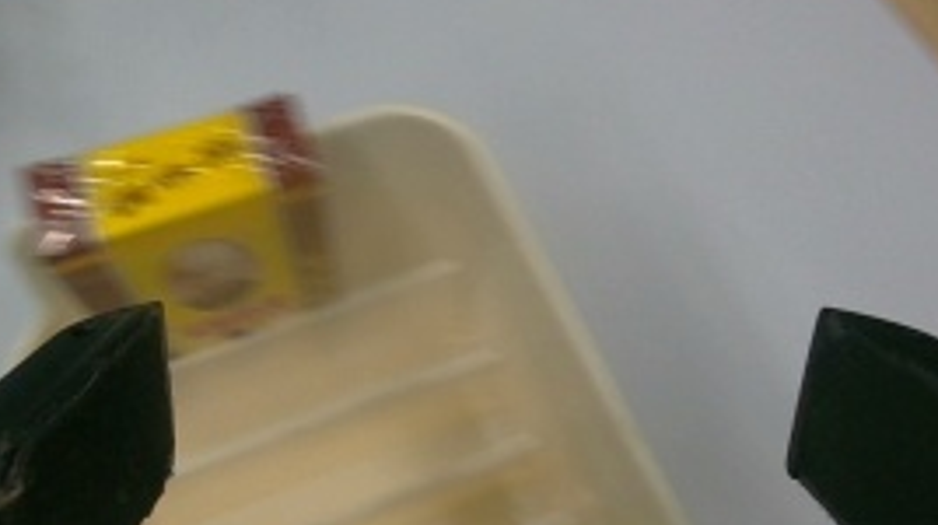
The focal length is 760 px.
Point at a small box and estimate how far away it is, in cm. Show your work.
Location: (180, 211)
Edges: (57, 273), (319, 198)
Size in pixels = √((319 - 57)² + (273 - 198)²) = 273 px
True size ≈ 5.6 cm
Distance from the camera = focal length · true size / size in pixels = 760 · 5.6 / 273 = 15.6 cm
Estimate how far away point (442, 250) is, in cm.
22.5
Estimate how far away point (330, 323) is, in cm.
21.4
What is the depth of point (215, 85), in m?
0.330
